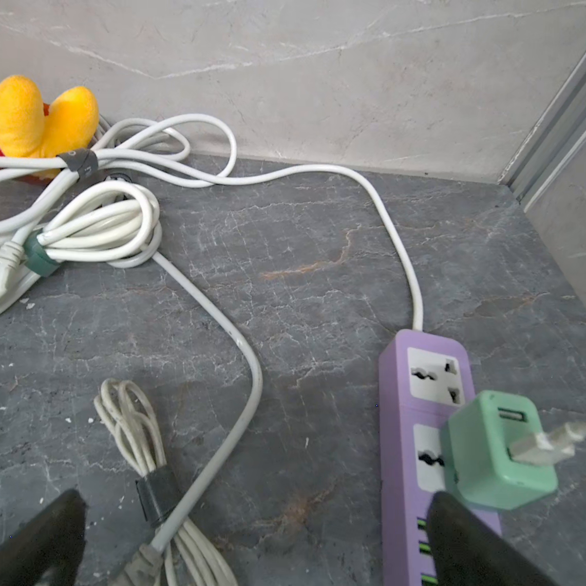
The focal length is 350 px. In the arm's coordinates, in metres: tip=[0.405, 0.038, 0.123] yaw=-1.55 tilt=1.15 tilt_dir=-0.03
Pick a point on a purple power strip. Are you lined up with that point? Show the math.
Purple power strip: at (415, 413)
Where the gripper would land, going straight down: (243, 554)
Offset right in the image ≈ 0.097 m
Offset up in the image ≈ 0.063 m
Image right, in the arm's axes = (cos(yaw), sin(yaw)) = (cos(-1.55), sin(-1.55)) = (0.021, -1.000)
Image up, in the arm's axes = (-sin(yaw), cos(yaw)) = (1.000, 0.021)
Move = offset right · image right + offset up · image up = 0.097 · (0.021, -1.000) + 0.063 · (1.000, 0.021) = (0.065, -0.096) m
Goal = tip + move = (0.405, 0.038) + (0.065, -0.096) = (0.470, -0.058) m
Length of the move = √(0.065² + (-0.096)²) = 0.116 m
Lined up (within 0.02 m)? 0.116 ≥ 0.02, so no
